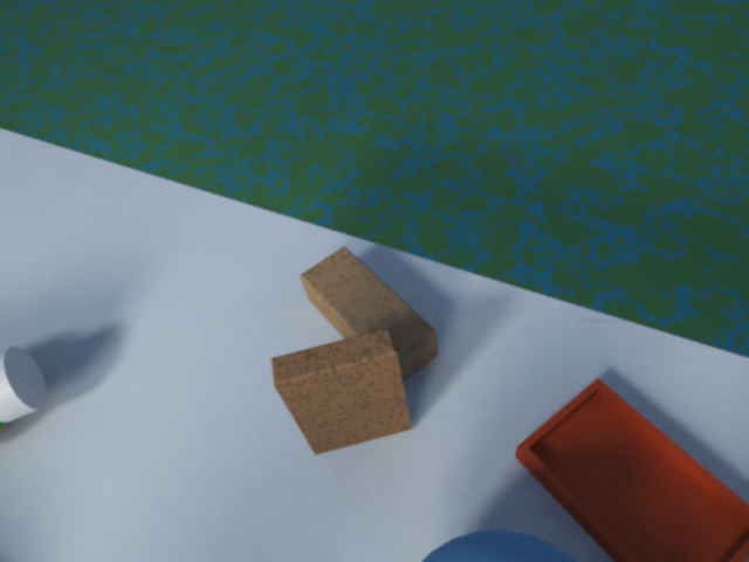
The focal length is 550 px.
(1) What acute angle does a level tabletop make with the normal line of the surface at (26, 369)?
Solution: About 0°
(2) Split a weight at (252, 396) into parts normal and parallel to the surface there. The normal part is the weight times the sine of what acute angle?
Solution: About 90°
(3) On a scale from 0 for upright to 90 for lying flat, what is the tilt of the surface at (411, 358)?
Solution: About 1°
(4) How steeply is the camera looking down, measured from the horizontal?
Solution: About 51°
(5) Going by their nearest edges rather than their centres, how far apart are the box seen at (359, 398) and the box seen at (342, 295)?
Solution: About 0.3 inches
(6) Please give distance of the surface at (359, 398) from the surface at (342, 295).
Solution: About 2.5 inches
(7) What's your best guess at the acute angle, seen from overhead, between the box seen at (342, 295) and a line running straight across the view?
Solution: About 52°
